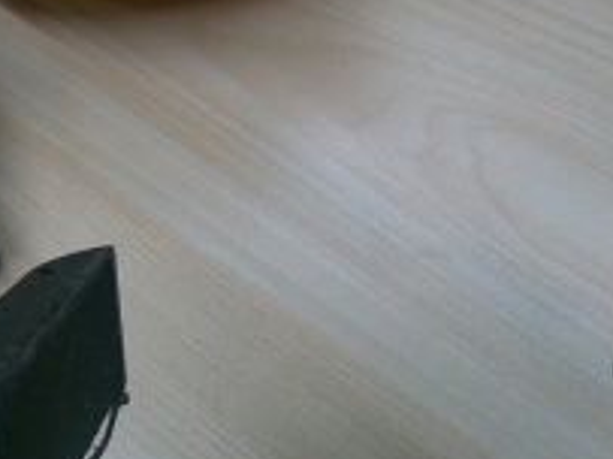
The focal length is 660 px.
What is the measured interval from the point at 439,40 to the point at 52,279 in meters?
0.144

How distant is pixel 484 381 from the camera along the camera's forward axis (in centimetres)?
14.8

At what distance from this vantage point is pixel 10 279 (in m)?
0.169

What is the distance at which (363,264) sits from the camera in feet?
0.535

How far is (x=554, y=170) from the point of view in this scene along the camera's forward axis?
0.171m

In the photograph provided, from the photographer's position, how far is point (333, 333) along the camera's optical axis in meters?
0.156

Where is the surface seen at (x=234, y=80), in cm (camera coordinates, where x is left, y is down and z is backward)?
(2.1, -4.4, -19.2)

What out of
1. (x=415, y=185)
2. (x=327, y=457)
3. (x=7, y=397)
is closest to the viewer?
(x=7, y=397)

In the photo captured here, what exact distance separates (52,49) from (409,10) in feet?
0.361

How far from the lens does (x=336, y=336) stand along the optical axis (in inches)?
6.13

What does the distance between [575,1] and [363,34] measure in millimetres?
64

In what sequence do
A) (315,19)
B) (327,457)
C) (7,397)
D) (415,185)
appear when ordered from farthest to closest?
(315,19)
(415,185)
(327,457)
(7,397)

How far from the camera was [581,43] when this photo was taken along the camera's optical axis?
0.188 metres

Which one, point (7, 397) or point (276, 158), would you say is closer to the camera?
point (7, 397)

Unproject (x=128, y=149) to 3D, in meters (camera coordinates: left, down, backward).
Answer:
(0.050, -0.022, -0.184)

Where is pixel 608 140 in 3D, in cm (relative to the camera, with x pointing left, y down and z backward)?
(-8.0, -2.4, -17.3)

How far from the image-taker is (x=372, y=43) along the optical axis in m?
0.194

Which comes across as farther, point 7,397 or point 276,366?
point 276,366

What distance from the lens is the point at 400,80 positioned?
18.8 cm

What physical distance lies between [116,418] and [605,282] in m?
0.119

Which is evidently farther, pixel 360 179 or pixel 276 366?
pixel 360 179

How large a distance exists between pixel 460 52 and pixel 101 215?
11.1 cm

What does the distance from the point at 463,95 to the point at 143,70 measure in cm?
9.4
